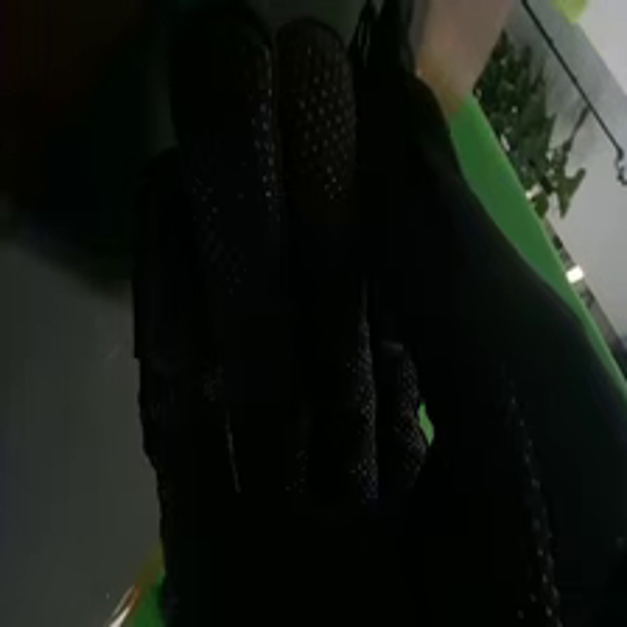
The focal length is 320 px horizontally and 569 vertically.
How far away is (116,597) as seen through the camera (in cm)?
33.5

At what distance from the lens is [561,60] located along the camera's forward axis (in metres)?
2.33

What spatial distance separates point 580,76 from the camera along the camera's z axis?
7.596 feet

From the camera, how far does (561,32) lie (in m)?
2.31

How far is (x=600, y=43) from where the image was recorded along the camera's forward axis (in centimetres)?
226.0

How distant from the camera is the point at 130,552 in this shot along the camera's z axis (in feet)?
0.97
